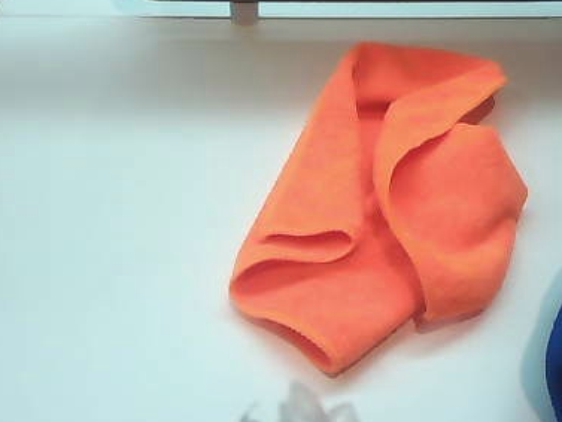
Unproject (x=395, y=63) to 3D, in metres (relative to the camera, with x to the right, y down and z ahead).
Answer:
(0.084, -0.108, 0.488)

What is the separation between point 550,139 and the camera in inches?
18.61

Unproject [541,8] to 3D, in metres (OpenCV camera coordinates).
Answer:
(0.238, -0.185, 0.599)

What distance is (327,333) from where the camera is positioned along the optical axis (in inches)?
13.12

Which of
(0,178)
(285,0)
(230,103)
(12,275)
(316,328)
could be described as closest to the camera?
(316,328)

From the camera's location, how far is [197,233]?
1.345ft

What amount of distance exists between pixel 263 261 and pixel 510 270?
147 mm

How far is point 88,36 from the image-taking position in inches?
21.88

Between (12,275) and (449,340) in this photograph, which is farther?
(12,275)

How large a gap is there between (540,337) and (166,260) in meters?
0.21

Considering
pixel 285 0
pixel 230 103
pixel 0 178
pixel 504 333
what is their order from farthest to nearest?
pixel 285 0 → pixel 230 103 → pixel 0 178 → pixel 504 333

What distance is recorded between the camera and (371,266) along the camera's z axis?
1.230ft

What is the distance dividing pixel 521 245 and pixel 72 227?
0.883 ft

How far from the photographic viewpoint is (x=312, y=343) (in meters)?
0.35

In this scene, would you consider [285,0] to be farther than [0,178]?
Yes

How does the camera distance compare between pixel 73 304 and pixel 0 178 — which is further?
pixel 0 178

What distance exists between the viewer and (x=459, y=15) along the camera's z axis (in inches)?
23.16

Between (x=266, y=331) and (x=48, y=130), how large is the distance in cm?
22.2

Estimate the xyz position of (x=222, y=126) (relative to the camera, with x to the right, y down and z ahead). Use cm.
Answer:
(-4.1, -6.0, 48.0)

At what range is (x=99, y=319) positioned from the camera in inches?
14.46

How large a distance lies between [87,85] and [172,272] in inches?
7.59

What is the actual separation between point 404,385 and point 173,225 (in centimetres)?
16.7

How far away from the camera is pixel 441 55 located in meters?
0.49
